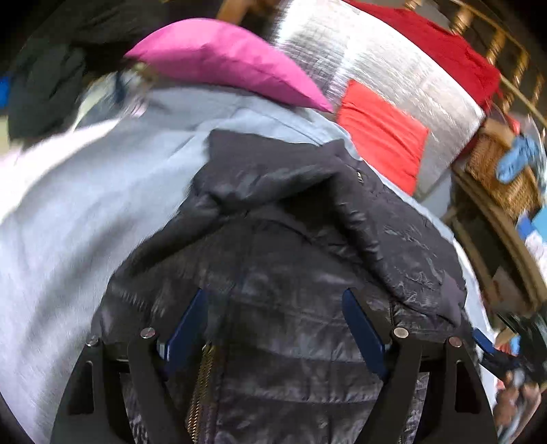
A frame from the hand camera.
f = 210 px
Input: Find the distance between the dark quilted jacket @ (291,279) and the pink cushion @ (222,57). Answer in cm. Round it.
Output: Around 35 centimetres
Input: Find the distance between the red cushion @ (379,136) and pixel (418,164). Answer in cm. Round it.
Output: Around 21 centimetres
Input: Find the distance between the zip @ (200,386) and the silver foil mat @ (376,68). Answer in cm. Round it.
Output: Around 99 centimetres
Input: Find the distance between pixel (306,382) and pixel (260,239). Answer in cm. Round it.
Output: Around 13 centimetres
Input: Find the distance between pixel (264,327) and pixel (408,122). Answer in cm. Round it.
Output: Around 89 centimetres
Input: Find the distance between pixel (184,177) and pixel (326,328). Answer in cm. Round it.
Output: Around 21 centimetres
